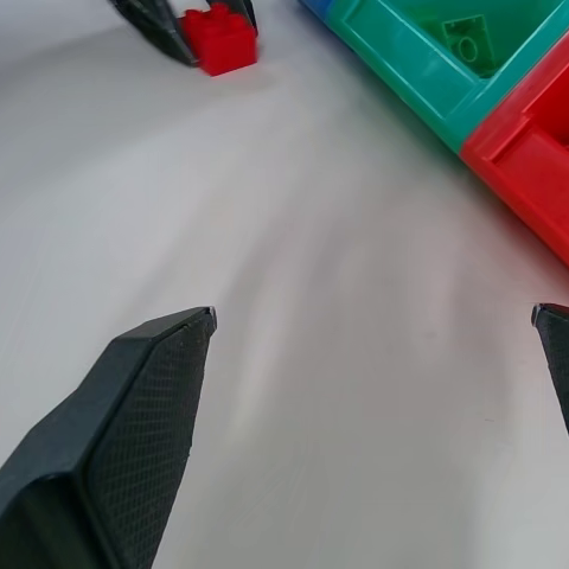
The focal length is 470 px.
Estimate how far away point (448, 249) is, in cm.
19.9
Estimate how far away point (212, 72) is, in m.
0.255
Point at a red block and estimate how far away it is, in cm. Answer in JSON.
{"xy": [221, 34], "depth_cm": 24.3}
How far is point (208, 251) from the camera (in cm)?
18.7
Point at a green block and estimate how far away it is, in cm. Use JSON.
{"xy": [447, 62], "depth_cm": 20.4}
